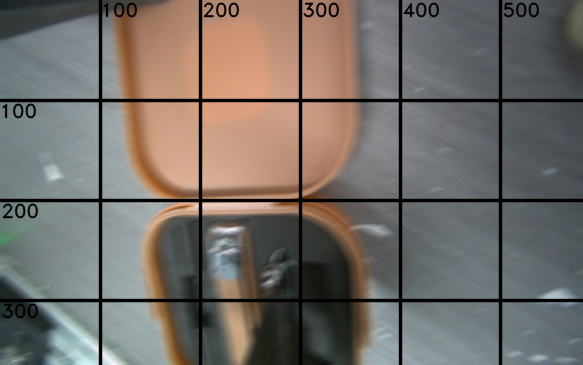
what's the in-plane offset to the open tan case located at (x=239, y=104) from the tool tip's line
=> Jog 2.1 centimeters left and 7.6 centimeters up.
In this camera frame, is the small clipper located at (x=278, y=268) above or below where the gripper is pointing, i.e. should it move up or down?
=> Direction: up.
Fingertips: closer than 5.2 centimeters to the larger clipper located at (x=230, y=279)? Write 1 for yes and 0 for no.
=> 1
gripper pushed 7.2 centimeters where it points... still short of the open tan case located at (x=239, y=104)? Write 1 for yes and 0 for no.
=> 0
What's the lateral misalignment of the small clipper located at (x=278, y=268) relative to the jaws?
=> 0.3 centimeters left, roughly.
